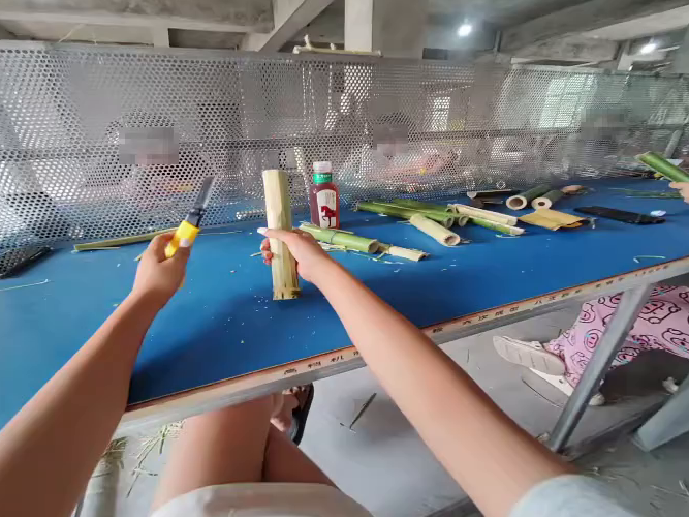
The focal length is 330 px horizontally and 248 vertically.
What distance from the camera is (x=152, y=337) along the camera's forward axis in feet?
1.198

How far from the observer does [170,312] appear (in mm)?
421

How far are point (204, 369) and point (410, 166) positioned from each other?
1482 mm

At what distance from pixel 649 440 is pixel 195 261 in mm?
1583

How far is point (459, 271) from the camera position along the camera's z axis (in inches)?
21.84

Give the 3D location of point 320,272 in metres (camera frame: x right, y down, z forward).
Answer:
(-0.031, 0.021, 0.406)

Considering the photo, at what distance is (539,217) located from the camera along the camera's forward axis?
2.756 feet

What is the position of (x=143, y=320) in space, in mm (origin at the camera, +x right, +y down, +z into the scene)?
(-206, 84, 324)

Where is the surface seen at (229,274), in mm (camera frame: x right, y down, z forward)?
(-195, 35, 540)

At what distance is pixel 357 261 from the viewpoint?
1.960ft

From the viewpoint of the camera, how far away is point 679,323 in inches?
40.24

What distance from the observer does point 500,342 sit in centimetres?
160.3

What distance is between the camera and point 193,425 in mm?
433

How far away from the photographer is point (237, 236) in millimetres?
742
